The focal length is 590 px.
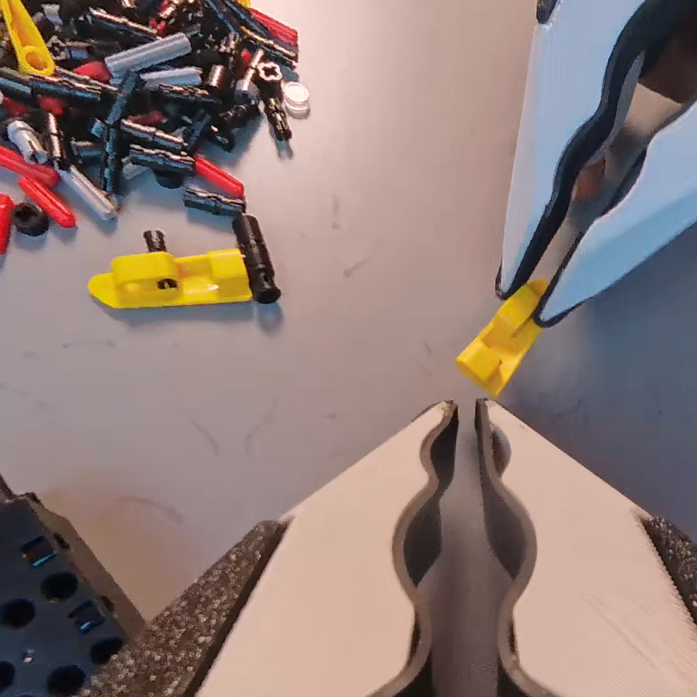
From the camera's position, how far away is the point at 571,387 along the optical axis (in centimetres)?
17.7

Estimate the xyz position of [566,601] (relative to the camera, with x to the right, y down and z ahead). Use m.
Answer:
(0.030, 0.035, 0.071)

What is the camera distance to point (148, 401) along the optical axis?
6.62 inches

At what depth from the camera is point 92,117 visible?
0.654 feet

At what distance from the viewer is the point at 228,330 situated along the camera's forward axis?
7.05 inches

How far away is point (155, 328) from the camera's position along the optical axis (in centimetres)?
17.8

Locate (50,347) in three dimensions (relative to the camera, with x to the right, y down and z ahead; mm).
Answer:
(-72, 3, 173)

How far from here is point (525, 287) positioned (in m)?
0.167

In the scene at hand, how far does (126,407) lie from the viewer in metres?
0.167

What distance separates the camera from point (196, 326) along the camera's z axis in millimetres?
179

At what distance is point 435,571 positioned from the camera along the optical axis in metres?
0.150
